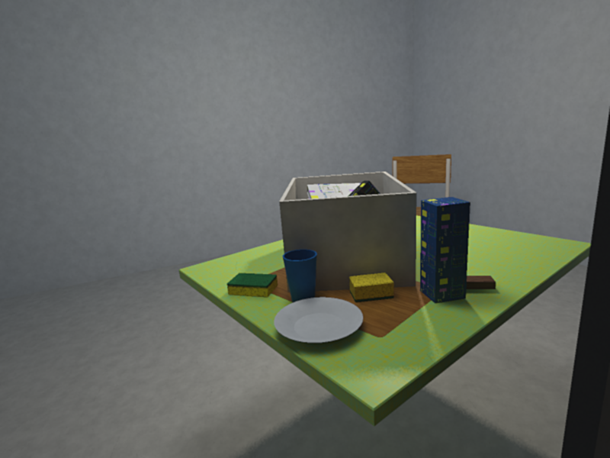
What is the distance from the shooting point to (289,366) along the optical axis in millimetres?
1754

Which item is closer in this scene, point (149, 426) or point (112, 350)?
point (149, 426)

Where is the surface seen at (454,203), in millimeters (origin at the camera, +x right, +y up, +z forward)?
(293, 50, 709)

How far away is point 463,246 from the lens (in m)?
0.734

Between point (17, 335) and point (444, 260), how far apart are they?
2632 mm

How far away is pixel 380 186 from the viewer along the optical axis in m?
1.175

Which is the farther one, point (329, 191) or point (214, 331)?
point (214, 331)

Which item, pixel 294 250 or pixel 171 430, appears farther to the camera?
pixel 171 430

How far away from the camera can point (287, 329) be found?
68.1 centimetres

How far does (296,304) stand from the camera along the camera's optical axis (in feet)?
2.484

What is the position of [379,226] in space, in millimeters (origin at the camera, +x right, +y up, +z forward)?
(166, 6, 809)

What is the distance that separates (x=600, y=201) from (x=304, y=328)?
1.760 ft

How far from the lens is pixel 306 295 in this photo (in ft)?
2.593

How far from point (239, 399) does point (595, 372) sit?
152.8cm

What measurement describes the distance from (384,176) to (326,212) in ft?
1.339

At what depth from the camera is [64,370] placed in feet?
6.102

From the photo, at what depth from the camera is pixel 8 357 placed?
201.7 centimetres

